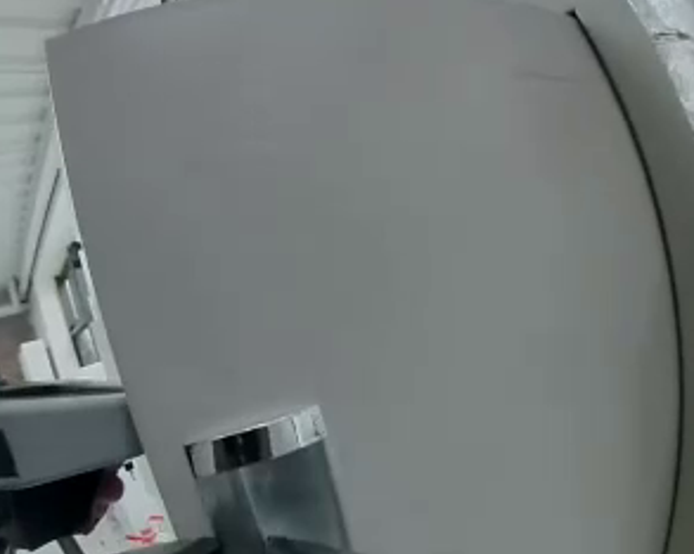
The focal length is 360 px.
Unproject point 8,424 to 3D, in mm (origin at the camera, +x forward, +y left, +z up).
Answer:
(82, 119, -48)

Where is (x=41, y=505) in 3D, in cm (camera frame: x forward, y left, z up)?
(10.7, 14.5, -10.7)

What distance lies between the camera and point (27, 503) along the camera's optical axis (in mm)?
105

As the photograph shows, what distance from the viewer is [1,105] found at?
1.423 m

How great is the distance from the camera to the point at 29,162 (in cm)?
198.0

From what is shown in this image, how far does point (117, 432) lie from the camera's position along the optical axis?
0.342ft

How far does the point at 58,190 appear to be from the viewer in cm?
208.1

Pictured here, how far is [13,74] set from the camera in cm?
131.9

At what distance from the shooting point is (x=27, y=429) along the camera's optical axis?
0.086 m

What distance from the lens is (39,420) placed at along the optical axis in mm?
89

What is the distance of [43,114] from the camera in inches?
67.25
